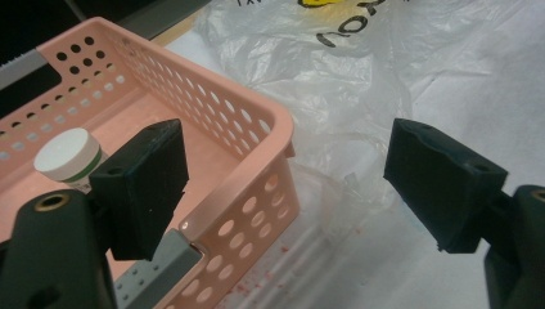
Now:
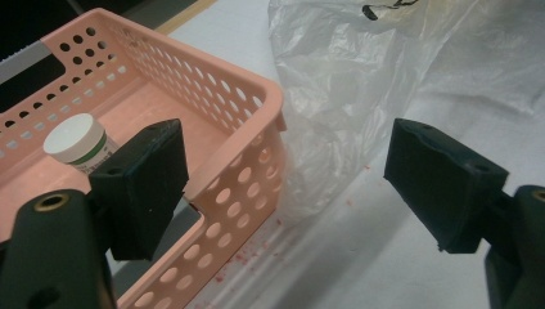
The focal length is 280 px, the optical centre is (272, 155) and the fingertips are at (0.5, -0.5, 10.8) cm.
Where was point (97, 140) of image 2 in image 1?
[92, 157]
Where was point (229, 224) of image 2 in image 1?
[231, 256]
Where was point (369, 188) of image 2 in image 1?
[380, 217]
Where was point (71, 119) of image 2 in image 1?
[65, 133]
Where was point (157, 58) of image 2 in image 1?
[156, 71]
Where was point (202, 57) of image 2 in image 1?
[203, 74]
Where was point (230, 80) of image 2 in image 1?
[235, 100]
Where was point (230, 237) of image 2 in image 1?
[232, 268]
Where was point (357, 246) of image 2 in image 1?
[367, 279]
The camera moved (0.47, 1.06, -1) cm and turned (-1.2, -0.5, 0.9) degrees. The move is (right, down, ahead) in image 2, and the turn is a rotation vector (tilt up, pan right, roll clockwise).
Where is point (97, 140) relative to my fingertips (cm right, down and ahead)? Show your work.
In image 1: (92, 157)
Lens distortion: small, but there's too little parallax to triangulate reliably
Depth ≈ 21.0 cm
Right of the camera ≈ -13.3 cm
Down from the camera ≈ -1.1 cm
Offset = (right, down, depth) − fingertips = (-13.3, -1.1, 21.0) − (0.5, -0.5, 10.8) = (-13.8, -0.6, 10.2) cm
Is that point where the fingertips would close? no
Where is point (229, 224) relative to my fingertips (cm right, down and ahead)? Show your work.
In image 1: (231, 256)
Lens distortion: small
Without the rotation = (231, 256) rotated by (1.2, 0.5, -0.9) degrees = (235, 250)
Shift in y = 250 − 224 = 26 px
Pixels from centre = 250 − 155 = 95 px
Depth = (focal length × move down − pixels from centre × move ahead) ÷ shift = (280 × 1.06 − 95 × (-1)) ÷ 26 = (296.8 − (-95)) ÷ 26 = 391.8 ÷ 26 = 15.1 cm
Right of the camera = (x − centre x) × depth ÷ focal length = (229 − 272) × 15.1 ÷ 280 = -2.3 cm
Down from the camera = (y − centre y) × depth ÷ focal length = (224 − 155) × 15.1 ÷ 280 = 3.7 cm
Offset = (right, down, depth) − fingertips = (-2.3, 3.7, 15.1) − (0.5, -0.5, 10.8) = (-2.8, 4.2, 4.3) cm
Is that point where the fingertips would close? no
